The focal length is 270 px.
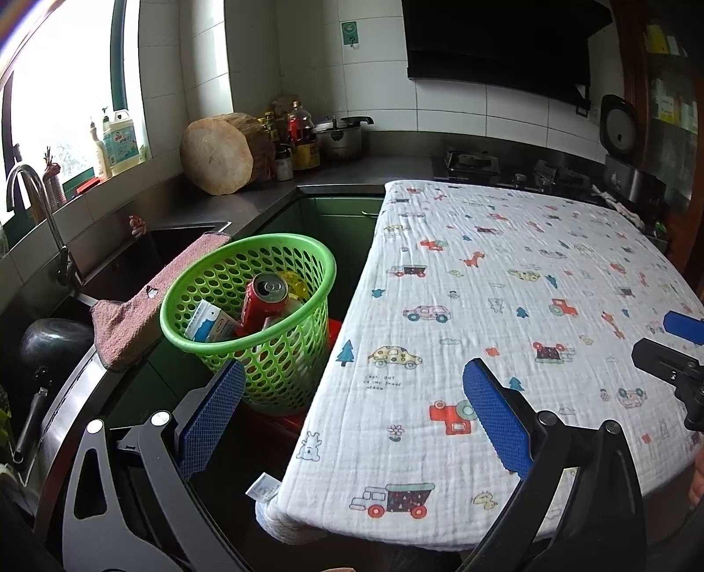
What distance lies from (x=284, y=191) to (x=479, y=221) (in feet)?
1.91

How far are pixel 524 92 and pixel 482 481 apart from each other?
1403mm

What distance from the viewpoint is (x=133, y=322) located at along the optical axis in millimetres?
331

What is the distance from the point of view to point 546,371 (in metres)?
0.21

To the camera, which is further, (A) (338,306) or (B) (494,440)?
(A) (338,306)

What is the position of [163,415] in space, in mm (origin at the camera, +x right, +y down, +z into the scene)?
(-62, 42, 64)

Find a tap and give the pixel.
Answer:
[53, 224]

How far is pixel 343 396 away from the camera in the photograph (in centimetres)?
22.3

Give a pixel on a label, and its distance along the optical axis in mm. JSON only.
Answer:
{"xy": [263, 484], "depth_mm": 184}

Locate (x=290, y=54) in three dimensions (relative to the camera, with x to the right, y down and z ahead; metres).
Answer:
(-0.313, -1.120, 0.941)

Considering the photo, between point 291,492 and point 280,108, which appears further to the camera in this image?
point 280,108

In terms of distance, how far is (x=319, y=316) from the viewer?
35.2cm

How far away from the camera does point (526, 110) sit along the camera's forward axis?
872 millimetres

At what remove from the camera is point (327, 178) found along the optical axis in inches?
34.12

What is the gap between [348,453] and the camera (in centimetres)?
17.9

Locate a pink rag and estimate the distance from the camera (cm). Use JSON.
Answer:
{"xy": [132, 313], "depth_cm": 35.1}

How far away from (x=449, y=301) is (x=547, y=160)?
4.010ft

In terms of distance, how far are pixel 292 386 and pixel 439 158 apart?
1108mm

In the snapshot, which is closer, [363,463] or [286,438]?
[363,463]

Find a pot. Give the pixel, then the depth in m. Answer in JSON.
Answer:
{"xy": [341, 137], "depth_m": 0.983}

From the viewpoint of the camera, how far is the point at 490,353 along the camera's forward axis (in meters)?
0.24
